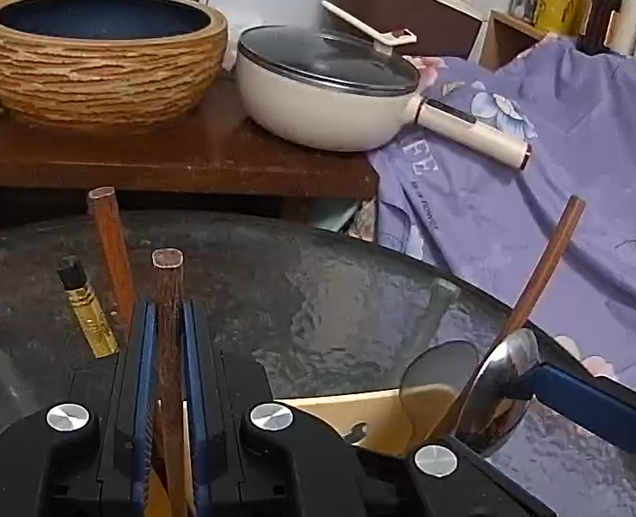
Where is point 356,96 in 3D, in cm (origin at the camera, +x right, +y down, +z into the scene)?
(5.6, -20.9, 67.8)

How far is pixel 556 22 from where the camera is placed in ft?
3.347

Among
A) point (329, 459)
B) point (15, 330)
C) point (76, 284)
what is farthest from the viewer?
point (15, 330)

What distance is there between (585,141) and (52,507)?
0.983 metres

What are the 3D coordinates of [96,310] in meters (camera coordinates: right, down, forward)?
(-0.068, 0.018, 0.156)

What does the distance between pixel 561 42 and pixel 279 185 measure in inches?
28.32

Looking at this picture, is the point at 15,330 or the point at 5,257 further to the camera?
the point at 5,257

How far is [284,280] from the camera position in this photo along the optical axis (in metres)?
0.524

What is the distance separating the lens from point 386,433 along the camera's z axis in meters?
0.239

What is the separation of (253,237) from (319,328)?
0.143 m

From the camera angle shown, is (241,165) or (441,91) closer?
(241,165)

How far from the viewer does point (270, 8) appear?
1004mm

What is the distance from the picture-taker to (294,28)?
831 millimetres

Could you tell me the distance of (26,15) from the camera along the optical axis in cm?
69.6

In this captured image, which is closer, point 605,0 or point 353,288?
point 353,288

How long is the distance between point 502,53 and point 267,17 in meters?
0.591

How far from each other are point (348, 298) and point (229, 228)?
154mm

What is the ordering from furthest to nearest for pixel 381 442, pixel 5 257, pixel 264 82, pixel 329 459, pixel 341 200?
pixel 341 200, pixel 264 82, pixel 5 257, pixel 381 442, pixel 329 459

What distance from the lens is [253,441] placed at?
3.14 inches

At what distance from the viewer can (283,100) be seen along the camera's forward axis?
2.267ft

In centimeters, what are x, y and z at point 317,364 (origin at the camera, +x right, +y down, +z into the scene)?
(0.2, 8.9, 44.5)

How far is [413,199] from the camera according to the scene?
2.527 ft

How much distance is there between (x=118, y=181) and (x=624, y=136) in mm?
846
